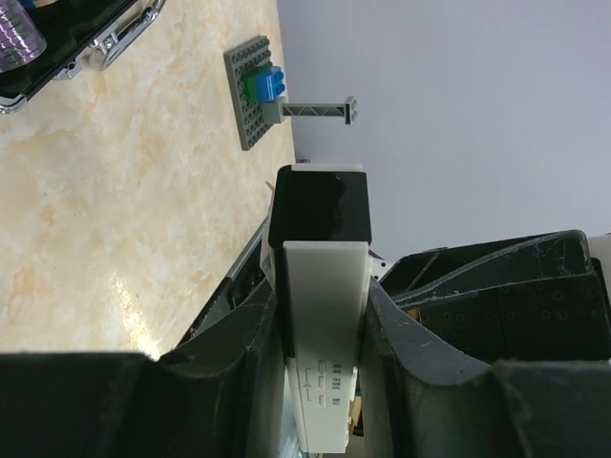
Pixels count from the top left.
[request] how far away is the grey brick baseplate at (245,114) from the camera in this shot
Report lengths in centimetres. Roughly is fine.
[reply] That's 56 centimetres.
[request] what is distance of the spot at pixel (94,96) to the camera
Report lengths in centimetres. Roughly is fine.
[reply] Estimated at 33 centimetres.
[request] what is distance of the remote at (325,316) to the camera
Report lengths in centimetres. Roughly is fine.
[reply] Roughly 11 centimetres from the viewpoint.
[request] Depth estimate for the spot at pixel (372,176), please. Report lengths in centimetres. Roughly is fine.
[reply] Estimated at 85 centimetres.
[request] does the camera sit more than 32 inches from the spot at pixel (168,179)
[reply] no
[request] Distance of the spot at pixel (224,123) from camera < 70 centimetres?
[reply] yes
